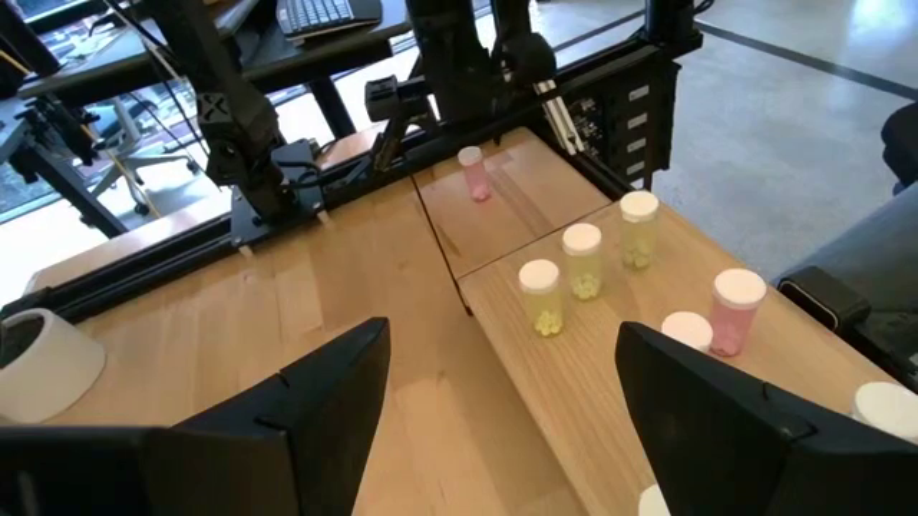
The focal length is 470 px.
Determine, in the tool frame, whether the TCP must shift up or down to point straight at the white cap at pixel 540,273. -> down
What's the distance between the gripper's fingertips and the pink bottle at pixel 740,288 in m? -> 0.219 m
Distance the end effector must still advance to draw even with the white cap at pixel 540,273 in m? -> 0.198 m
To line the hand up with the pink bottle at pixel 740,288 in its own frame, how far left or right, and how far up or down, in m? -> 0.151 m to the right, 0.050 m down
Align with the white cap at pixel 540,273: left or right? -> right
